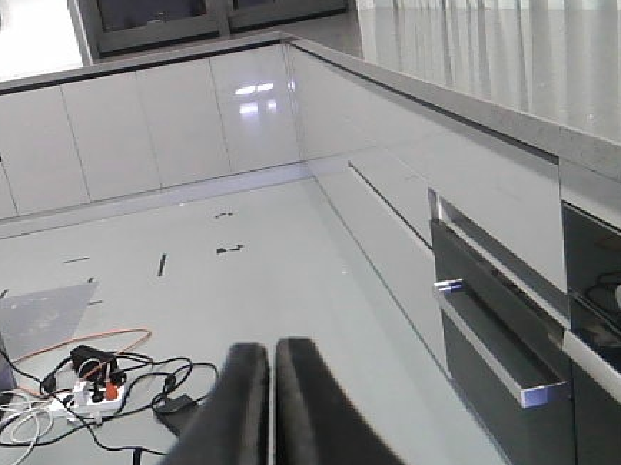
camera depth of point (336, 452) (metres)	0.08
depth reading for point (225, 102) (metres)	3.76
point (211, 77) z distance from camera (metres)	3.69
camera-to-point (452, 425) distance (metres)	1.70
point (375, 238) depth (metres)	2.29
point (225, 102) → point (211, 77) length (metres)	0.15
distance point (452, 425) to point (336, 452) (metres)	1.70
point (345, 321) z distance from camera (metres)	2.27
